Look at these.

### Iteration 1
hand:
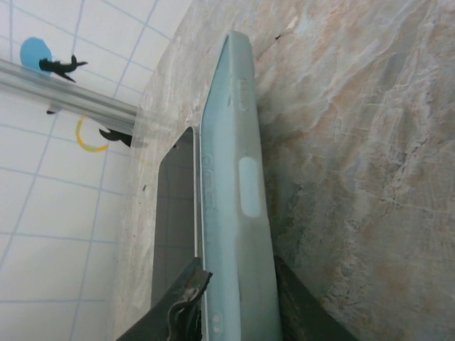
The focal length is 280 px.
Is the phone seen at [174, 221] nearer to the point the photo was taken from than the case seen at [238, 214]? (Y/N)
N

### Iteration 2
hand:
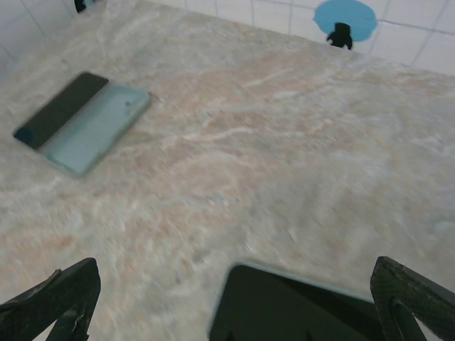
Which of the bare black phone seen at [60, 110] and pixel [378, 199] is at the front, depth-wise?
pixel [378, 199]
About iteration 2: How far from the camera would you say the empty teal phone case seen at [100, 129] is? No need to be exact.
about 0.38 m
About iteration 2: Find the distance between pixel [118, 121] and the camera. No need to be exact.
about 0.38 m

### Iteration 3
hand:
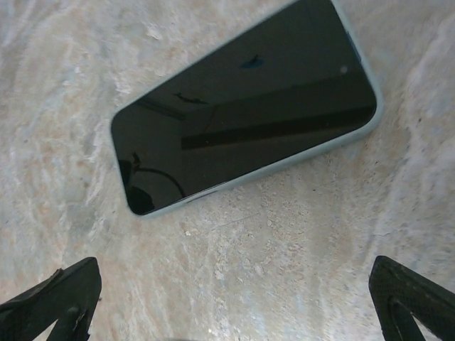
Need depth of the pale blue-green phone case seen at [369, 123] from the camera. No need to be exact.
about 0.12 m
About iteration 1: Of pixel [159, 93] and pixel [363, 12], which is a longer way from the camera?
pixel [159, 93]
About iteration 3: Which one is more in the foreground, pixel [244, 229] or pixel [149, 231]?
pixel [244, 229]
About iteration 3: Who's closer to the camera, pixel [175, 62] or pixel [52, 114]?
pixel [175, 62]
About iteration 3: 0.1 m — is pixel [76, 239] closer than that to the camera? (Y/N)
N
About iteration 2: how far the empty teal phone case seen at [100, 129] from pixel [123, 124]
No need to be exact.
about 0.03 m
